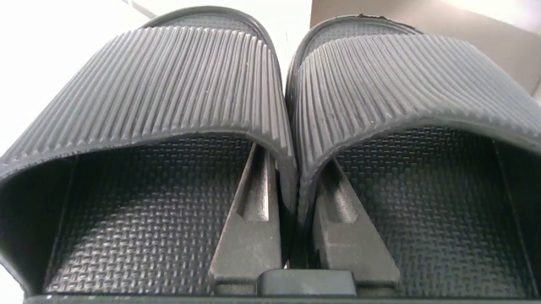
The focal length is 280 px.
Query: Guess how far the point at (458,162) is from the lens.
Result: 112 mm.
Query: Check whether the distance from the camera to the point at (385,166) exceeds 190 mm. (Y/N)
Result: N.
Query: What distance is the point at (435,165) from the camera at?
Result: 114 mm.
